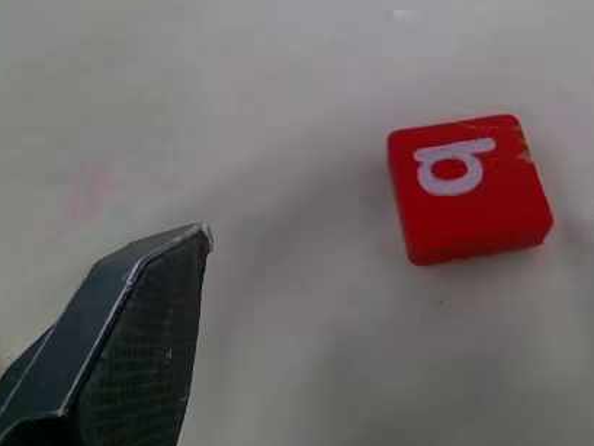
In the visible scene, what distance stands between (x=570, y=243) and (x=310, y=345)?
58 mm

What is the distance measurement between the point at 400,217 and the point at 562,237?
0.034m

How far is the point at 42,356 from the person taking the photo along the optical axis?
64 mm

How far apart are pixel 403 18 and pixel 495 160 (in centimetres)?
5.7

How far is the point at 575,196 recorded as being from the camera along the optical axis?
0.390 feet

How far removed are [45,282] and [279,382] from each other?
5.7cm

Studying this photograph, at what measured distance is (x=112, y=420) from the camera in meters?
0.065

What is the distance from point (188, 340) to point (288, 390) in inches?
1.00

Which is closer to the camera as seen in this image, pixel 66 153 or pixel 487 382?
pixel 487 382

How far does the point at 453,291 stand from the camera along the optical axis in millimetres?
113

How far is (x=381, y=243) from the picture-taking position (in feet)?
0.394

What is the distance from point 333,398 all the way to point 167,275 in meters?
0.041

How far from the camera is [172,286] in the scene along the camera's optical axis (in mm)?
84

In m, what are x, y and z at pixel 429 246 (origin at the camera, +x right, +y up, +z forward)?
(0.026, -0.004, 0.109)

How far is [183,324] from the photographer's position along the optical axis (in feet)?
0.287

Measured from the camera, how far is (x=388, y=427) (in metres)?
0.100

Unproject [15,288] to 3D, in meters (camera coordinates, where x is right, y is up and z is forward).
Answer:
(-0.060, -0.014, 0.128)

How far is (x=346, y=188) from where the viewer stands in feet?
0.417

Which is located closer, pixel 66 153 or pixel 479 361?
pixel 479 361

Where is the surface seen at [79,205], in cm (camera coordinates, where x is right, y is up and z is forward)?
(-4.9, 0.4, 13.6)
